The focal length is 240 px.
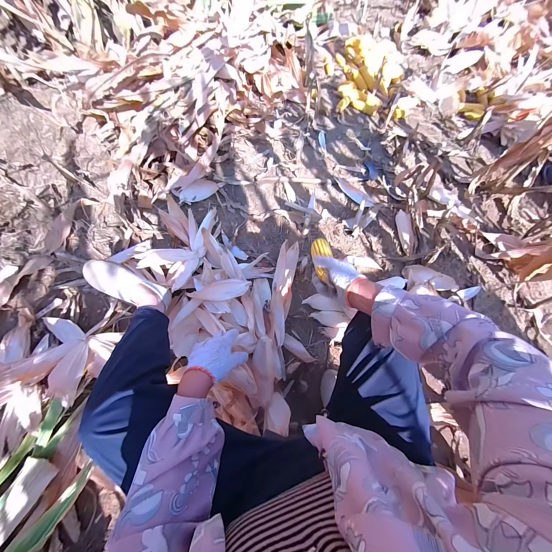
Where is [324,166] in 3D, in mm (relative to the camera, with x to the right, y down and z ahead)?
(245, -559, 1201)

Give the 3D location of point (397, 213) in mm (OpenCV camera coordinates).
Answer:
(543, -278, 1054)

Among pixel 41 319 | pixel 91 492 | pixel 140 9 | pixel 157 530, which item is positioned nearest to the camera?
pixel 157 530

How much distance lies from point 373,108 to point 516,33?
1.132 metres

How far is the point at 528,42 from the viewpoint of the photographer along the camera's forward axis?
1.568 meters

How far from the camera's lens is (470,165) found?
4.258ft

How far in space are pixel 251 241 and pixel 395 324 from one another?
71.8 cm

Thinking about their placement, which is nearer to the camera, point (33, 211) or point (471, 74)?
point (33, 211)

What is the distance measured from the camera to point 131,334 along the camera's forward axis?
1.828 feet

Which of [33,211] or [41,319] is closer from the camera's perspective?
[41,319]

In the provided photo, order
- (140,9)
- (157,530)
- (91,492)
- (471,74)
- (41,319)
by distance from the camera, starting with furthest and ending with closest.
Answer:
(471,74), (140,9), (41,319), (91,492), (157,530)

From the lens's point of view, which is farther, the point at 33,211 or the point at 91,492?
the point at 33,211

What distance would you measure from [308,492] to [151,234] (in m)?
0.995

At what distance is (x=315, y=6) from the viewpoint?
1.570 meters

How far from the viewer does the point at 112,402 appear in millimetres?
383

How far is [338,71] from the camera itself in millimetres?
1596

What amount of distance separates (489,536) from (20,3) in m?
2.334

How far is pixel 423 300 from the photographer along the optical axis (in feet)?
1.191

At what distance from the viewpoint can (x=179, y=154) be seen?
37.34 inches

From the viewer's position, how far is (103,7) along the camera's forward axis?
1.451 m

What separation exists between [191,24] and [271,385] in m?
1.619

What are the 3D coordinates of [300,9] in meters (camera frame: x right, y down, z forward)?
(0.160, -1.714, 1.512)

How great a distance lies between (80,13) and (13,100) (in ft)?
1.831
